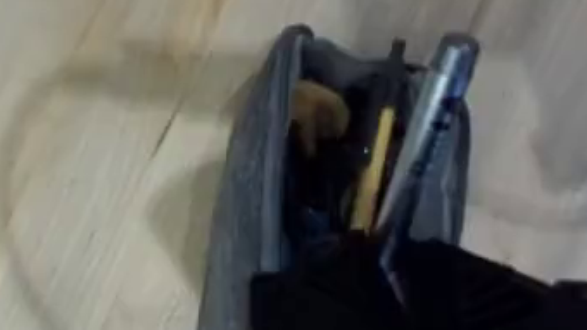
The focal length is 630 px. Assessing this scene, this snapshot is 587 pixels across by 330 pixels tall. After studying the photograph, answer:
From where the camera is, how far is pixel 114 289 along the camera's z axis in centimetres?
34.9

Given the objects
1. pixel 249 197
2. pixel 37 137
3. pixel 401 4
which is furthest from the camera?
pixel 401 4

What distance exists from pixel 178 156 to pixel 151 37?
69mm

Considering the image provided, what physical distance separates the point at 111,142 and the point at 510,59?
0.234m

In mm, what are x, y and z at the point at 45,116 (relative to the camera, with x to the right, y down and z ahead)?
(-140, -28, 347)

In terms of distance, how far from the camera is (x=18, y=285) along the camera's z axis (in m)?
0.342

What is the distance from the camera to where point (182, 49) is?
358 millimetres

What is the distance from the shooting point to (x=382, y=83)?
32.0cm

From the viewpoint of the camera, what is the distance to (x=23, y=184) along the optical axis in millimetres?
344

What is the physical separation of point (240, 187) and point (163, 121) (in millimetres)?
82

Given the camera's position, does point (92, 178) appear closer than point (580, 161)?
Yes

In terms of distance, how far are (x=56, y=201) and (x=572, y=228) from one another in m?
0.299

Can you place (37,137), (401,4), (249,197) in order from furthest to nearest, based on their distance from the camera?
(401,4), (37,137), (249,197)

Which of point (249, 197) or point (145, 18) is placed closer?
point (249, 197)

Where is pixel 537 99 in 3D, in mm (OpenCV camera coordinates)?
(140, -37, 382)

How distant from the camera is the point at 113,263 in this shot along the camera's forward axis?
0.349m

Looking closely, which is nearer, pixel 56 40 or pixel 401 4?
pixel 56 40

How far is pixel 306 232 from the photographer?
325 mm

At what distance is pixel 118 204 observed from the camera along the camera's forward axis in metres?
0.351

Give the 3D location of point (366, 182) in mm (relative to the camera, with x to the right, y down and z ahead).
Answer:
(36, 9, 317)

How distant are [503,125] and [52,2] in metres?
0.267

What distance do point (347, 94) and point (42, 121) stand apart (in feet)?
0.561

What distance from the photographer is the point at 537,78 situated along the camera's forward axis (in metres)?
0.382
